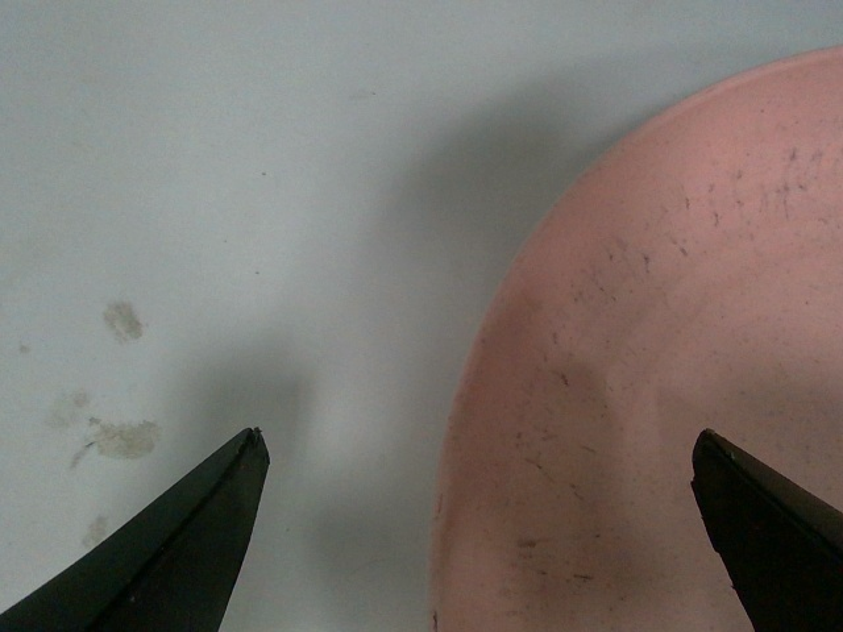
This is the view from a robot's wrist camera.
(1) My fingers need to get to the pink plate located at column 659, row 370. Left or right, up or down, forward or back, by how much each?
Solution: 4.5 cm to the right, 0.1 cm up and 1.9 cm forward
